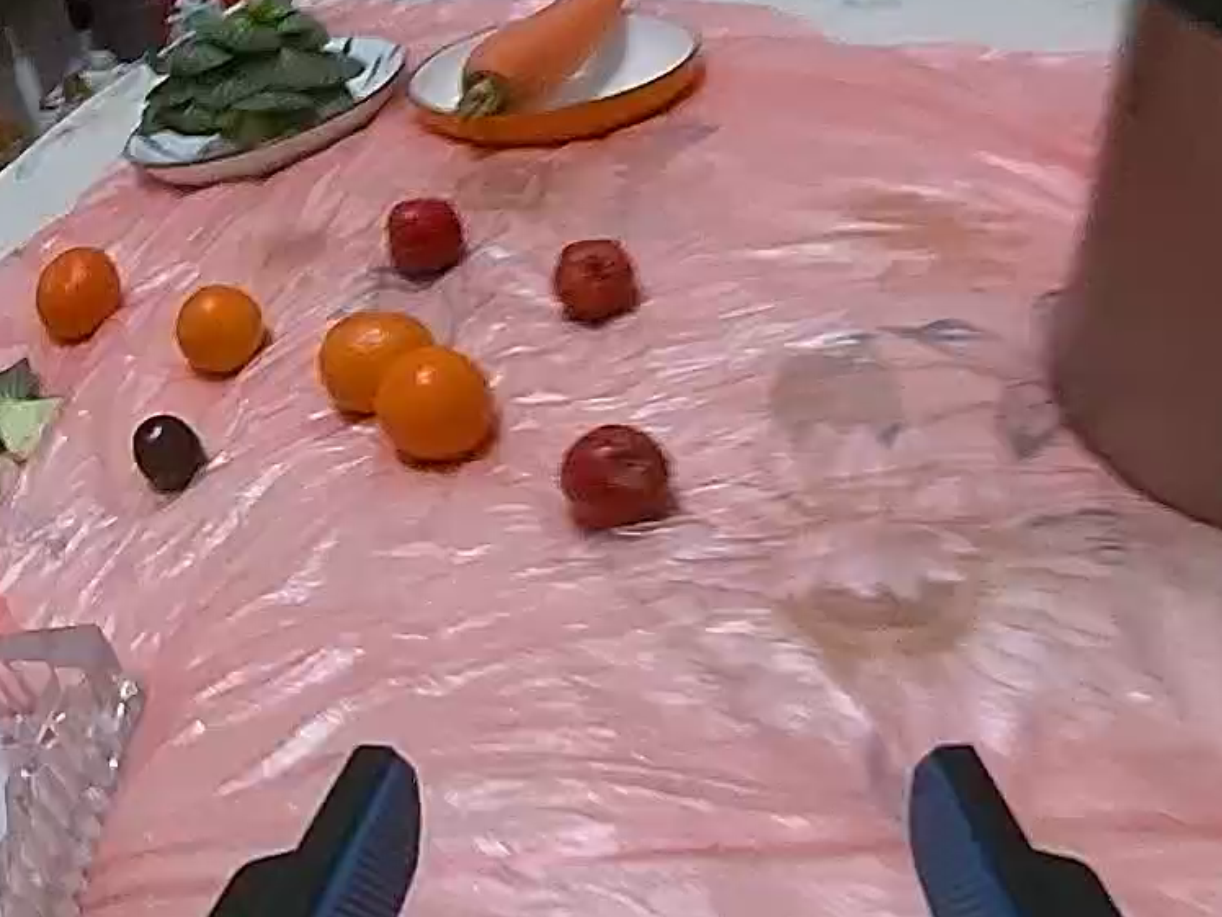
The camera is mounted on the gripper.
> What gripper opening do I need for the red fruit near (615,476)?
Around 0.032 m
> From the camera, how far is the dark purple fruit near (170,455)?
Around 0.335 m
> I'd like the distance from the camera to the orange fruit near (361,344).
Around 0.350 m
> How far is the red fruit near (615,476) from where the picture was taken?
Around 0.291 m
